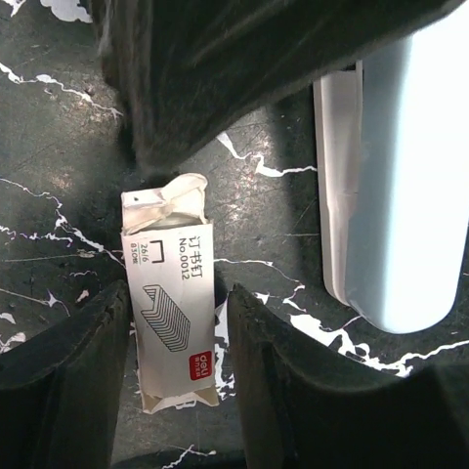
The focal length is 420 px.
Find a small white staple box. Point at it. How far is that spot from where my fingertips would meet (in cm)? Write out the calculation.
Where the fingertips would meet: at (175, 288), depth ≈ 14.9 cm
Small white staple box: at (168, 229), depth ≈ 12.7 cm
Ahead = object depth − fingertip depth = 12.7 − 14.9 = -2.2 cm
Right of the fingertips ≈ -0.2 cm
Down from the fingertips ≈ -2.0 cm
Total distance = √(ahead² + right² + down²) = √((-2.2)² + (-0.2)² + (-2.0)²) = 3.0 cm
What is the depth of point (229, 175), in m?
0.15
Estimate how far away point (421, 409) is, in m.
0.04
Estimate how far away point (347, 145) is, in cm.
14.3
